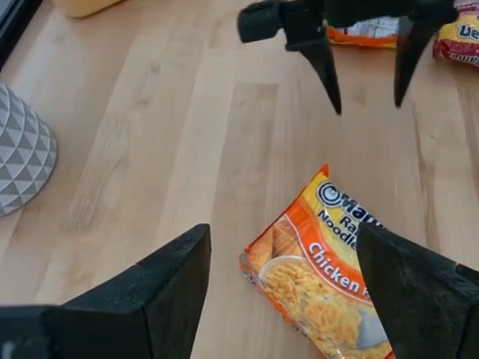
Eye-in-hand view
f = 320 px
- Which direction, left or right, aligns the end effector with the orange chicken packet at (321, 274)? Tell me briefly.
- Right, no doubt.
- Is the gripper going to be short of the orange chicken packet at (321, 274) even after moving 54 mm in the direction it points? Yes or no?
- yes
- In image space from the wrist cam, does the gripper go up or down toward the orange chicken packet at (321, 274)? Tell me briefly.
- Nudge it down.
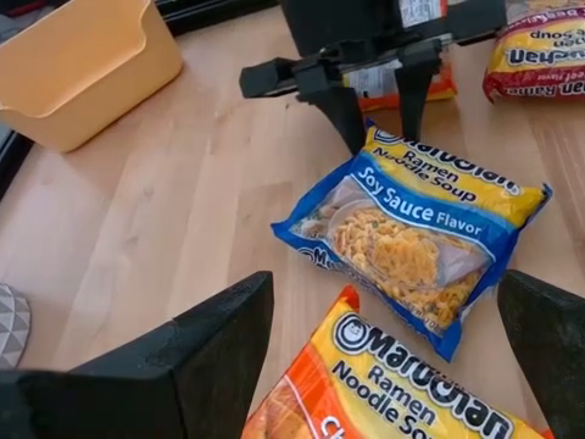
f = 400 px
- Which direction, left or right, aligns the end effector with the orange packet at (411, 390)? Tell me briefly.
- Right, no doubt.
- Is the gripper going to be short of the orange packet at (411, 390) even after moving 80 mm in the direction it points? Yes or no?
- no
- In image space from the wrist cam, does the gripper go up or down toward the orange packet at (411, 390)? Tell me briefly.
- Nudge it down.
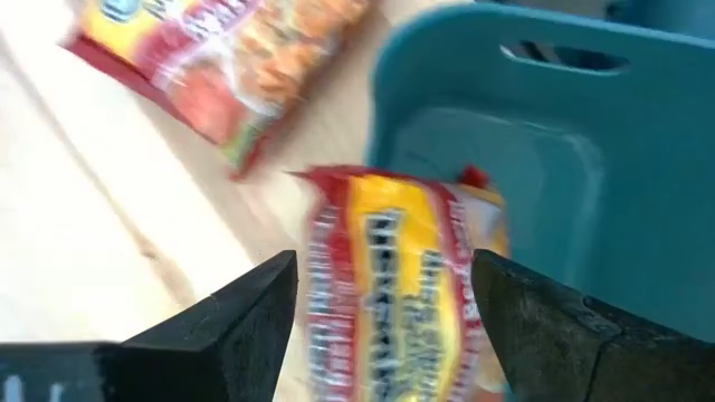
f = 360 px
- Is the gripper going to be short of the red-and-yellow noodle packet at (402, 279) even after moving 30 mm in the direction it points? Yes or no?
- no
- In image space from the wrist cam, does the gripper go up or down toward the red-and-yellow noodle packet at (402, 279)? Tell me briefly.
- Nudge it down.
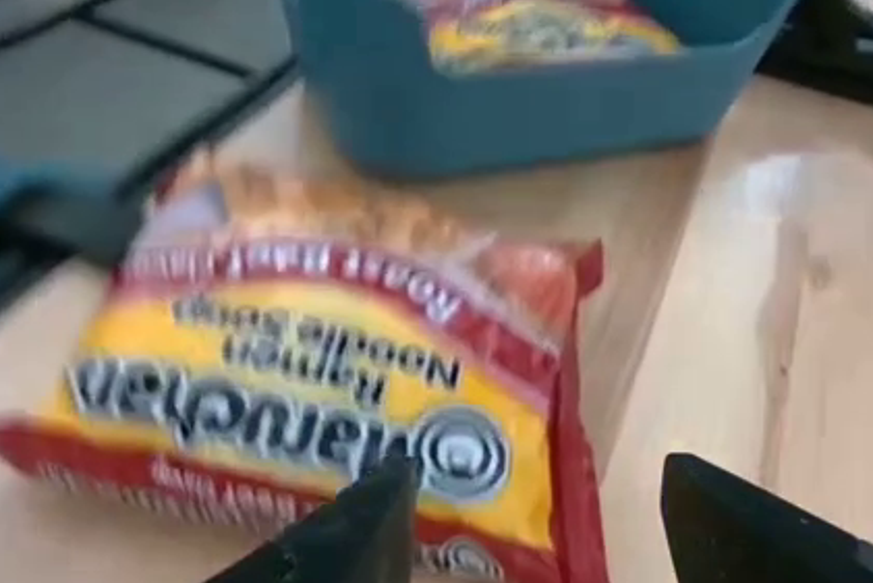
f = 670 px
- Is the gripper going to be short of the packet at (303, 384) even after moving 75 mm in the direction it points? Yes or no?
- no
